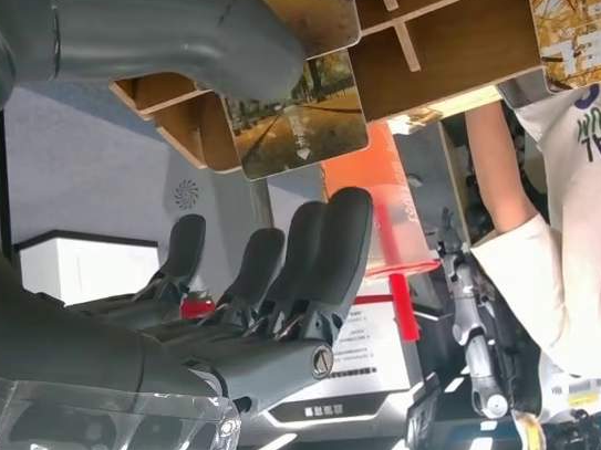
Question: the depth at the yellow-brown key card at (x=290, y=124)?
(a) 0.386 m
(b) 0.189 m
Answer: (b)

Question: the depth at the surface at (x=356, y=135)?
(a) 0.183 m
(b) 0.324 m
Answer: (a)

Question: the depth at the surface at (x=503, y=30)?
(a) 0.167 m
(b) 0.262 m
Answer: (a)

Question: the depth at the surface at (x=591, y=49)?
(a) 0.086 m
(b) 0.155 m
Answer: (b)

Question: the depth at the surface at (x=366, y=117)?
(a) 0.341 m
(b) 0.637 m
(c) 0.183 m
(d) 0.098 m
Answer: (c)

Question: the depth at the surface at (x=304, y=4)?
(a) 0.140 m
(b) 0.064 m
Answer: (a)

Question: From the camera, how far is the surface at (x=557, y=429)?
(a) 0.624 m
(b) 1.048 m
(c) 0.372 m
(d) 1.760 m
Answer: (d)

